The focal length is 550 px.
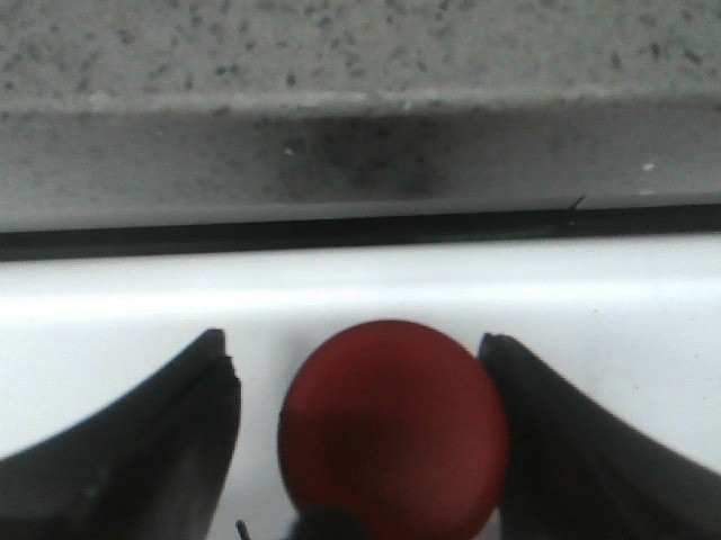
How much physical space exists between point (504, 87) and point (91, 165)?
0.077 meters

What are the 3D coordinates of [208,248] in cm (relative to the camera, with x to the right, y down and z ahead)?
(-4.9, 0.1, 17.9)

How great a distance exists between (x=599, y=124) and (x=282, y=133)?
0.180 ft

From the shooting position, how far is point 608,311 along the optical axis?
0.174m

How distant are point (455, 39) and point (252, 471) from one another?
12.8 centimetres

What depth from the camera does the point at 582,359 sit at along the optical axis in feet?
0.556

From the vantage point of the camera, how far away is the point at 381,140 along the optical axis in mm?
99

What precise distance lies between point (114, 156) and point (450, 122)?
61 mm

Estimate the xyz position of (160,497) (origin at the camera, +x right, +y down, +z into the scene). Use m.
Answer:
(-0.030, 0.037, 0.082)

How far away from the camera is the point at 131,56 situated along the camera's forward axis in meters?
0.089

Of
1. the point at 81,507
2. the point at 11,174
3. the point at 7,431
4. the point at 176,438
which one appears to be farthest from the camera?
the point at 7,431

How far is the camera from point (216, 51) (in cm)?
8.9

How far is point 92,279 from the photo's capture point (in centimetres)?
17.6

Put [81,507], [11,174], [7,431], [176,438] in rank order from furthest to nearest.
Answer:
1. [7,431]
2. [11,174]
3. [176,438]
4. [81,507]

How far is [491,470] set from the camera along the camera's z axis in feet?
0.294

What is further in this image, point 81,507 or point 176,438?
point 176,438

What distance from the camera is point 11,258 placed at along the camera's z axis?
0.583ft

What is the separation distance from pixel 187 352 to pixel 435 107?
0.200 ft

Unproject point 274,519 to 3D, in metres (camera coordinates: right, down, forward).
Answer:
(-0.024, 0.076, 0.154)

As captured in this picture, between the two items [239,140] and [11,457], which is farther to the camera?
[239,140]

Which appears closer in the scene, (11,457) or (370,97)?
(11,457)

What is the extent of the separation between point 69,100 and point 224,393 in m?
0.058

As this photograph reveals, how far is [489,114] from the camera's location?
9.1 centimetres
